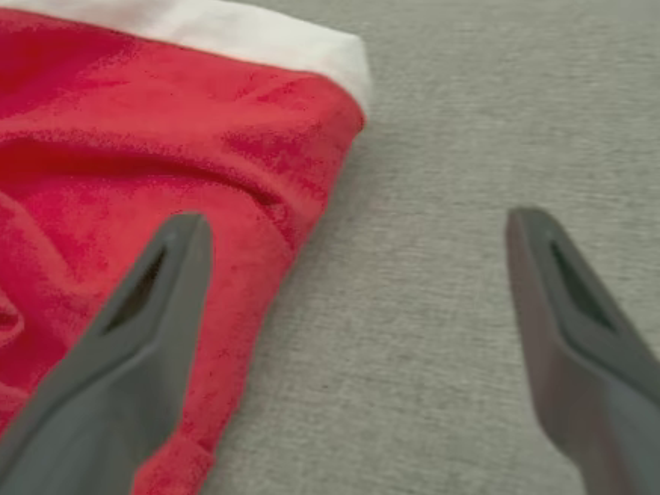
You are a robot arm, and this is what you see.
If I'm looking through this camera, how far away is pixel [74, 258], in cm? The distance between the lens and pixel [74, 258] is 18.1 cm.
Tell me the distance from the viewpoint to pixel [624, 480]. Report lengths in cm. Pixel [624, 480] is at a depth of 7.2 cm.
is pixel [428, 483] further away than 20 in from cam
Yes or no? no
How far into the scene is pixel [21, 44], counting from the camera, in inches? The camera is separated from pixel [21, 44] by 7.8 in.
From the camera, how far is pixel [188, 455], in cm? From the lens, pixel [188, 455] is about 17.3 cm away.
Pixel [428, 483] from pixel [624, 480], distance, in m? The estimated distance from pixel [624, 480] to pixel [428, 483] is 0.105 m.
